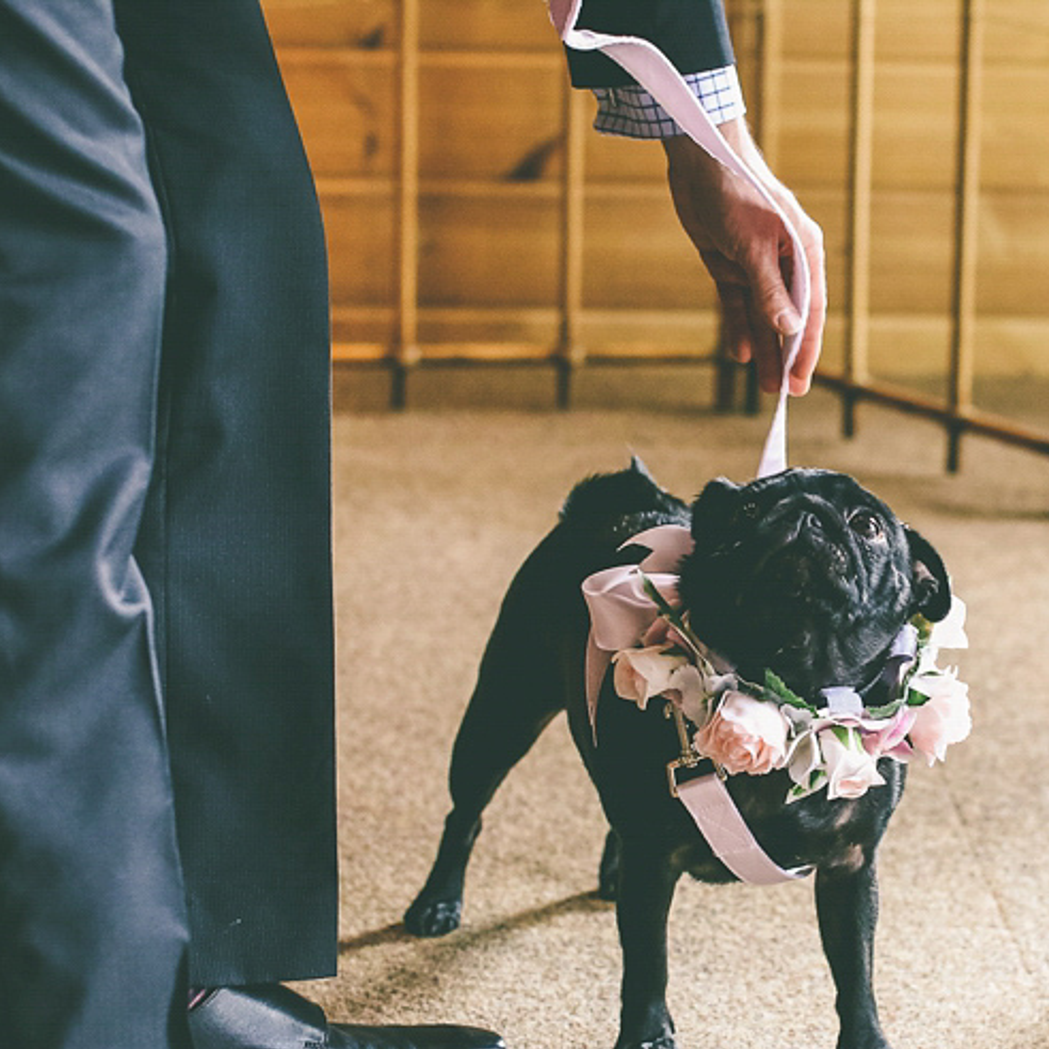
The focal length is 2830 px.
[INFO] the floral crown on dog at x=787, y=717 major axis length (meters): 0.20
